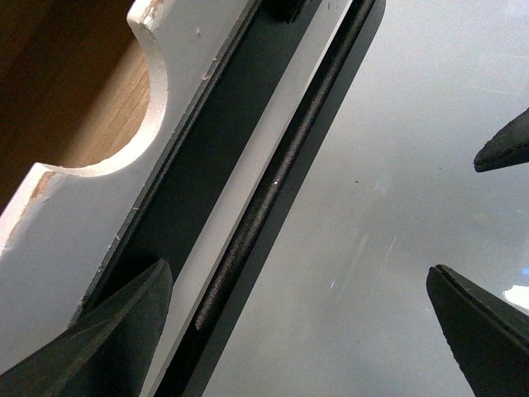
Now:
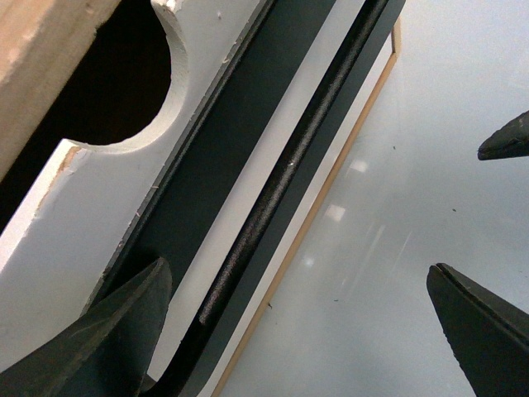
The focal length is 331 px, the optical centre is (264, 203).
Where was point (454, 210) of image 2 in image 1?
[357, 182]
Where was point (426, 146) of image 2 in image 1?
[336, 129]
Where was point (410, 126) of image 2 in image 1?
hidden
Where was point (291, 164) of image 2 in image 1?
moved
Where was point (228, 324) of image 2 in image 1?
on the gripper
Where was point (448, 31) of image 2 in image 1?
hidden
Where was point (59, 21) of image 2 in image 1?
out of view
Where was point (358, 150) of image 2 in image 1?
hidden
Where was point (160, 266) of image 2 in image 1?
on the gripper
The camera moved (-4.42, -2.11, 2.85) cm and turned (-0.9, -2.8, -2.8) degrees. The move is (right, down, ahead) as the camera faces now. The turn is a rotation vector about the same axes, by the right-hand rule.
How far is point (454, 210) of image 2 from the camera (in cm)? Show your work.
Match in image 1: (357, 182)
Lens distortion: small
Corrected for the turn = (357, 182) rotated by (0.9, 2.8, 2.8) degrees = (376, 181)
Disparity in x = 376 - 454 = -78 px
Pixels from centre = 376 - 264 = 112 px
Depth = (focal length * move right - pixels from centre * move ahead) / disparity = (331 * (-4.42) - 112 * 2.85) / (-78) = (-1463.02 - 319.2) / (-78) = -1782.22 / (-78) = 22.8 cm
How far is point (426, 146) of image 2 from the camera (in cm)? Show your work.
Match in image 1: (336, 129)
Lens distortion: small
Corrected for the turn = (336, 129) rotated by (0.9, 2.8, 2.8) degrees = (357, 127)
Disparity in x = 357 - 426 = -69 px
Pixels from centre = 357 - 264 = 93 px
Depth = (focal length * move right - pixels from centre * move ahead) / disparity = (331 * (-4.42) - 93 * 2.85) / (-69) = (-1463.02 - 265.05) / (-69) = -1728.07 / (-69) = 25.0 cm
